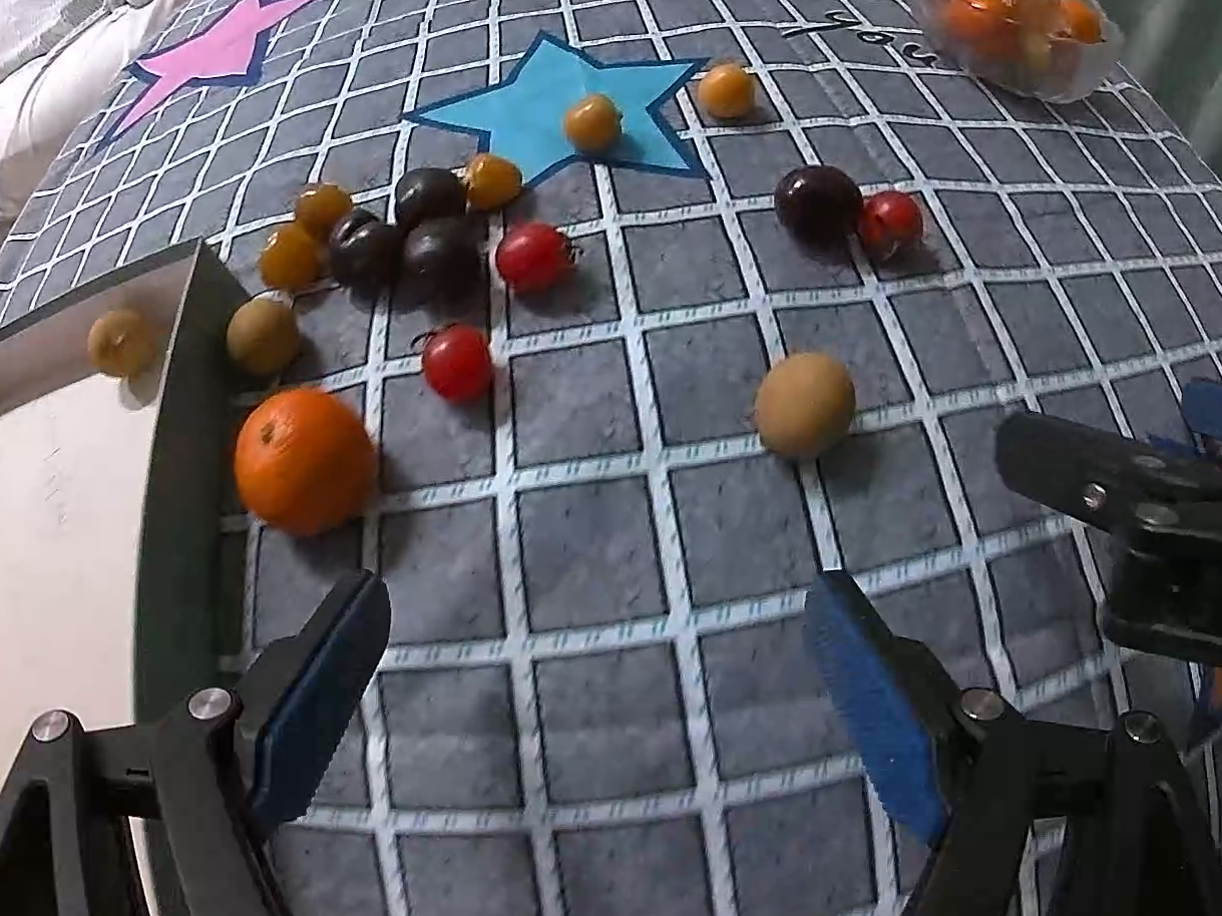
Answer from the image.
If the orange at (304, 461) slid steadily leftward across the picture while the plum at (819, 203) stayed put, would their side-to-side gap shrink at first?
1: no
2: yes

1

Looking from the camera, where would a wedge on the plum at (819, 203) stop it from drifting sideways into the brown fruit at (263, 336), left or right?
1: left
2: right

1

Which vertical line of a 3x3 composition grid lies closer to the orange at (304, 461): left or right?
1: left
2: right

1

